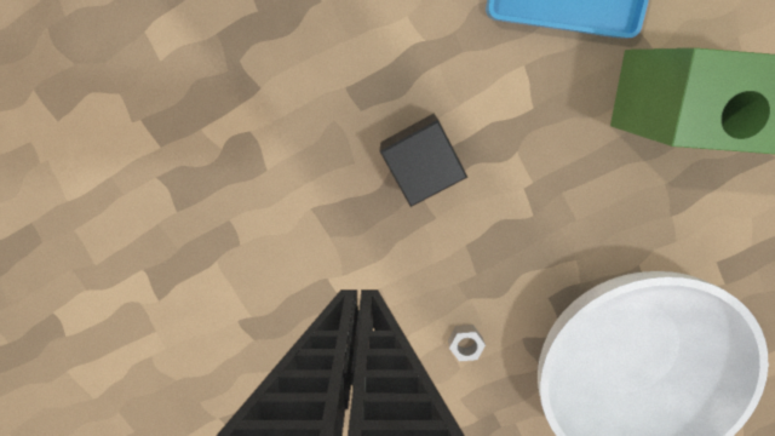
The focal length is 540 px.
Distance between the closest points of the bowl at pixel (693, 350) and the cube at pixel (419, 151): 3.8 in
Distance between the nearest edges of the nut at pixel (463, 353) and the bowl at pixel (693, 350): 1.3 in
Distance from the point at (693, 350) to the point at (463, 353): 5.6 in
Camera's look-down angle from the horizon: 73 deg
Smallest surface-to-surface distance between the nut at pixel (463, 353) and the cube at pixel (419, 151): 3.6 in
